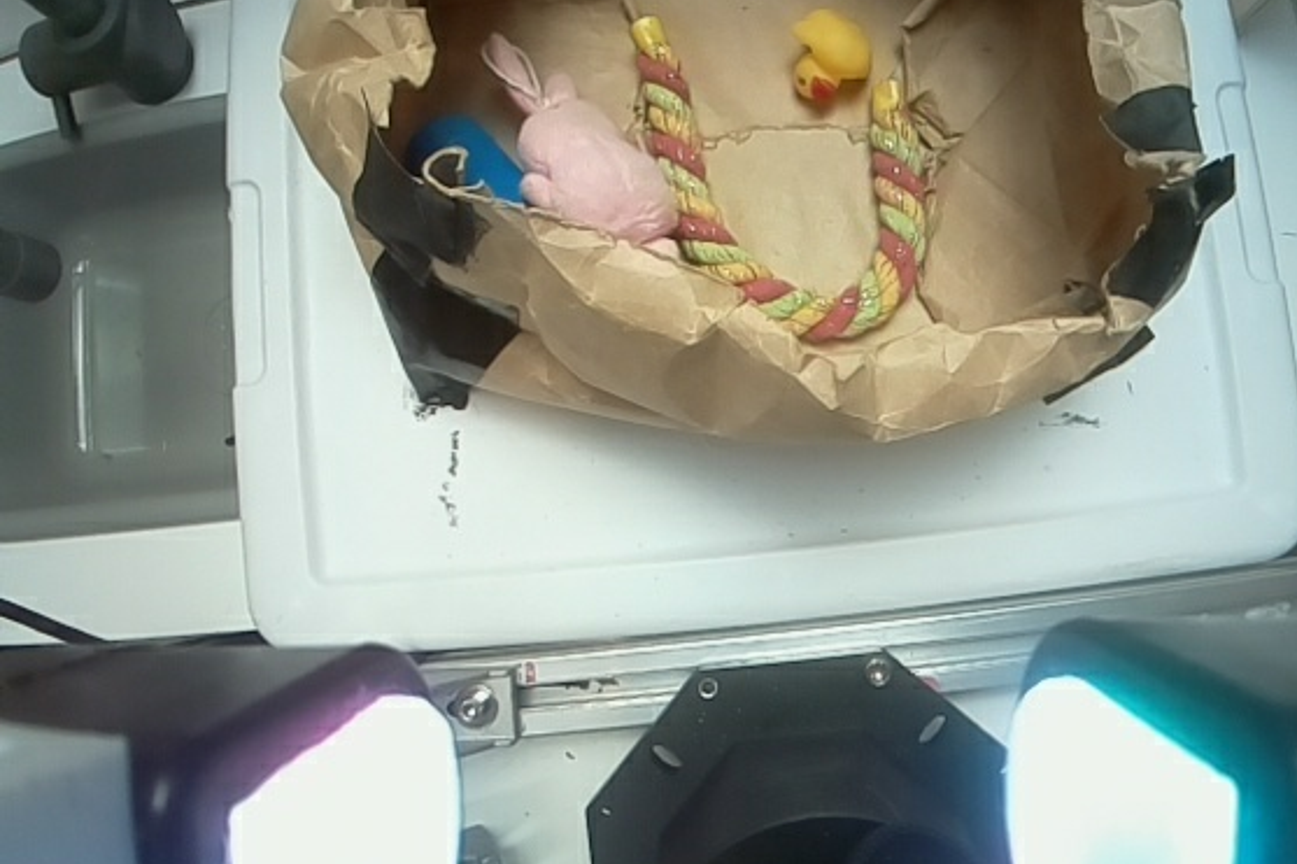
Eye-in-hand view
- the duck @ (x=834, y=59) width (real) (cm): 2.5
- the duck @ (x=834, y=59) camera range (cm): 28.4
